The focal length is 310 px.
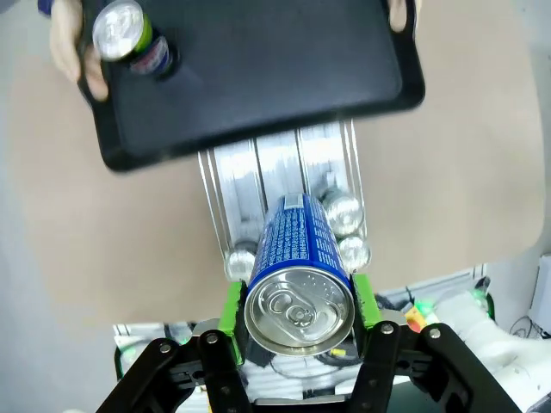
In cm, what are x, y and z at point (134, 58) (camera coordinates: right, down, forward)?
(-13.1, -14.2, 24.7)

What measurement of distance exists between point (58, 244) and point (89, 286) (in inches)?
4.53

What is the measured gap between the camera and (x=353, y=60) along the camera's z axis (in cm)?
33.1

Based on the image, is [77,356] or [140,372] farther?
[77,356]

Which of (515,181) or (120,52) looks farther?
(515,181)

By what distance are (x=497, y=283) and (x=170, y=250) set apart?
6.071 feet

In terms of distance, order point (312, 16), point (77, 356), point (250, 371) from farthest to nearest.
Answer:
point (77, 356)
point (250, 371)
point (312, 16)

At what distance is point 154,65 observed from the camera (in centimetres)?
28.3

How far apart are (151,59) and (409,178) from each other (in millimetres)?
452

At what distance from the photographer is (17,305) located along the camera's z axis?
160.9 centimetres

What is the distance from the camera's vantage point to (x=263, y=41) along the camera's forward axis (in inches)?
12.91

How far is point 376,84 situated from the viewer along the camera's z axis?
337 mm

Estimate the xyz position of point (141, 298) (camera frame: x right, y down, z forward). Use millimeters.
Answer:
(-273, 179, 583)

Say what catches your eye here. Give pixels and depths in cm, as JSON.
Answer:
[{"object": "tray", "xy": [283, 77], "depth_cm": 33.9}]

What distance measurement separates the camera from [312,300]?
132mm

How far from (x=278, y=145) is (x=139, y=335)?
2.116 feet

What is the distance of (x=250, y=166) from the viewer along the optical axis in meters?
0.514

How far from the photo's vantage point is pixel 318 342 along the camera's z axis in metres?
0.134
